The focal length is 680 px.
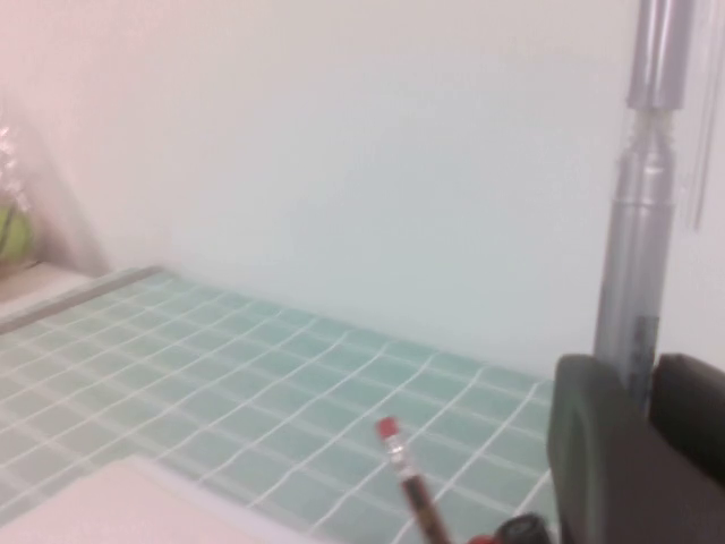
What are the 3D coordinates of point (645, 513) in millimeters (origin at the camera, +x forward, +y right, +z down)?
(61, 26, 21)

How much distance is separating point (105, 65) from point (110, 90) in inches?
1.07

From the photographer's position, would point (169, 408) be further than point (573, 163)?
Yes

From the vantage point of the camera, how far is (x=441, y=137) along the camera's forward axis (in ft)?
1.744

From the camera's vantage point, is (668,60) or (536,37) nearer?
(668,60)

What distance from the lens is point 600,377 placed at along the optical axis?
0.334ft

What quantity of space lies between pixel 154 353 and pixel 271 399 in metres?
0.168

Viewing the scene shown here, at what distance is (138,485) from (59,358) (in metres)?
0.267

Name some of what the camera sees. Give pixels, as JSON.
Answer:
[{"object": "red pencil", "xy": [402, 465]}, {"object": "pen", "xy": [637, 227]}]

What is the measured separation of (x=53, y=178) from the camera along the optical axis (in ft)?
3.067

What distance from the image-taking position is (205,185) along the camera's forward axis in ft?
2.424

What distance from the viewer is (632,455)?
3.03 inches

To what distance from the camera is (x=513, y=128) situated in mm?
490

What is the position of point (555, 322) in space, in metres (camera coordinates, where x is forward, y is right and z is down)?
(0.529, 0.156, 0.033)

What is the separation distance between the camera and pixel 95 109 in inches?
32.07

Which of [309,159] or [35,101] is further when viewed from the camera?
[35,101]

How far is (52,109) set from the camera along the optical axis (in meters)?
0.873

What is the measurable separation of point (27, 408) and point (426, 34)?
0.448 meters
